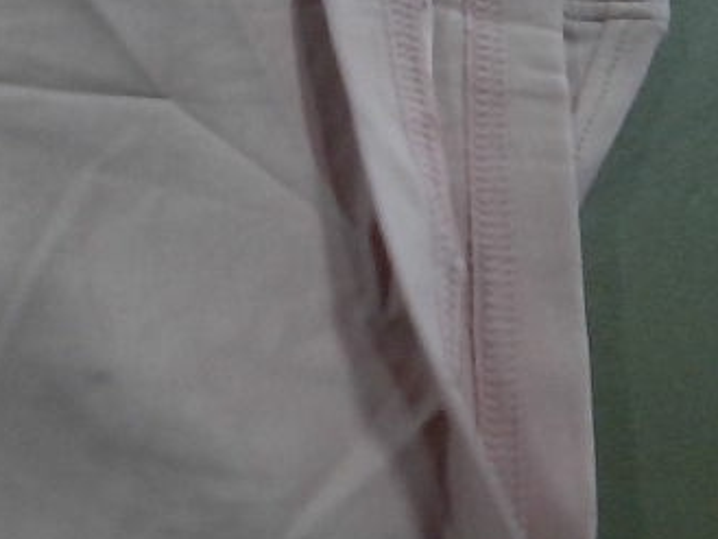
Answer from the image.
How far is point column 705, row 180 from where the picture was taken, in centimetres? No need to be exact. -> approx. 20 cm
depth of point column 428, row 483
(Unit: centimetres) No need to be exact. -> approx. 18 cm
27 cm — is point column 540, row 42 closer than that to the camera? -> yes
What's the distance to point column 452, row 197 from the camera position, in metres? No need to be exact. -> approx. 0.19 m
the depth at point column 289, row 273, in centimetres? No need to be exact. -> approx. 18 cm
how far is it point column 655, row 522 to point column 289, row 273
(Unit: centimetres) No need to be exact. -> approx. 8 cm
